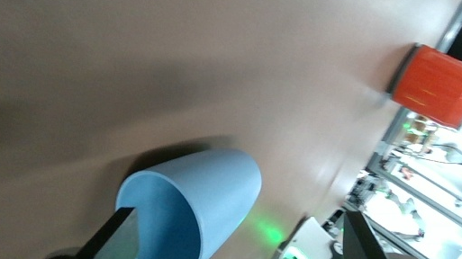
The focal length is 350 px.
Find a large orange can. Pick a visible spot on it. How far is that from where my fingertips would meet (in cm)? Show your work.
Where the fingertips would meet: pixel (241, 230), depth ~ 16.4 cm
Large orange can: pixel (437, 85), depth ~ 90.9 cm
Forward = object depth - fingertip depth = 90.9 - 16.4 = 74.5 cm
Right of the fingertips ~ 46.6 cm
Down from the fingertips ~ -9.5 cm
Total distance = sqrt(forward**2 + right**2 + down**2) = sqrt(74.5**2 + 46.6**2 + (-9.5)**2) = 88.4 cm
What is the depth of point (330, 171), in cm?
90.0
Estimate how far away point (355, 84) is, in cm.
65.4
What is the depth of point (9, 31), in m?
0.14
